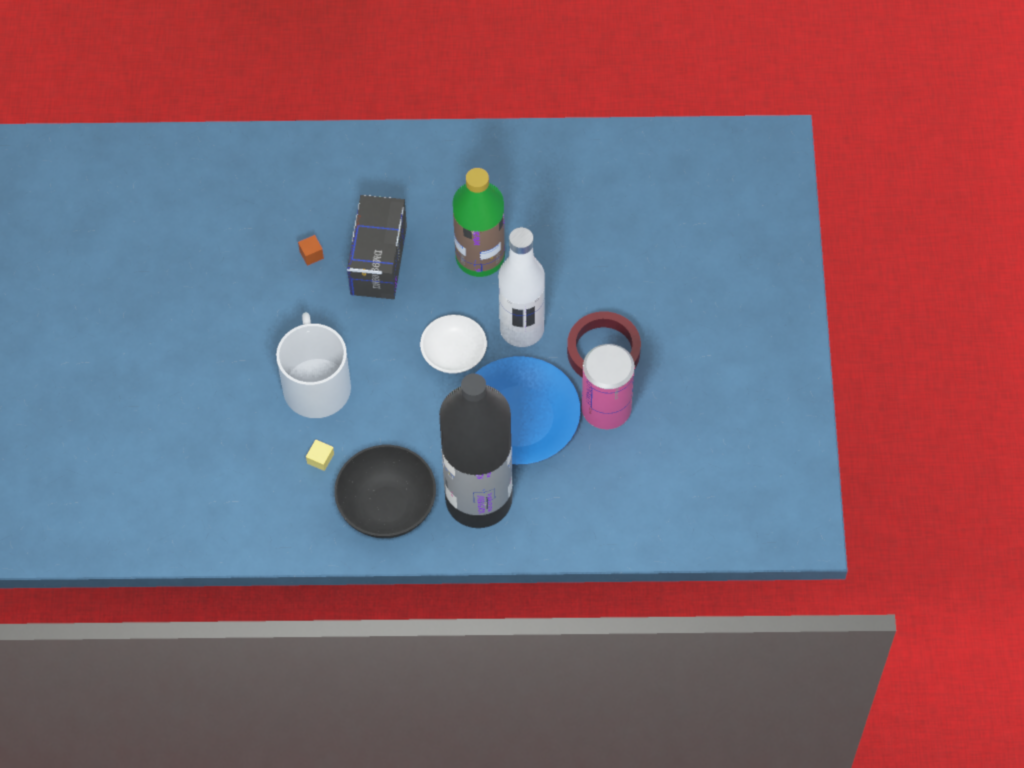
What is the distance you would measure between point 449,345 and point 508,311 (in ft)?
0.38

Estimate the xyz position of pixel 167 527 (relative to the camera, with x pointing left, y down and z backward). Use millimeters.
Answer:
(448, 187, -3227)

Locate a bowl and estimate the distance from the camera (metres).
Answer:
(453,344), 3.349 metres

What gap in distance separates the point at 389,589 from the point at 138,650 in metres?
1.12

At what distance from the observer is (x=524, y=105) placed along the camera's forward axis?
174.26 inches

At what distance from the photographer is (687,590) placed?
13.039 ft

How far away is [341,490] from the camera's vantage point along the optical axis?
3.22 meters

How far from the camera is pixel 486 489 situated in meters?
3.12

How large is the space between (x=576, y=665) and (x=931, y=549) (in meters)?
1.23

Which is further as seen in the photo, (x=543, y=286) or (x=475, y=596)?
(x=475, y=596)

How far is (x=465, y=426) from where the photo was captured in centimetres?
300.4

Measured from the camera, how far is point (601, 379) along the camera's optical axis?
318.7cm

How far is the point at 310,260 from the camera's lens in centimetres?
340.8

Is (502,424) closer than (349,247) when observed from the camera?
Yes

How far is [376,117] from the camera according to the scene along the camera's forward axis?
4.42 metres

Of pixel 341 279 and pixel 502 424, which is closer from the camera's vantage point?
pixel 502 424

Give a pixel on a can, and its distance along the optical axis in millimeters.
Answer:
(607, 386), 3185 millimeters

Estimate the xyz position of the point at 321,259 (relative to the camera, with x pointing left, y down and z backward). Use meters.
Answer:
(0.263, -0.172, -3.419)

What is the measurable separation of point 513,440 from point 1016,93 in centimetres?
157.7
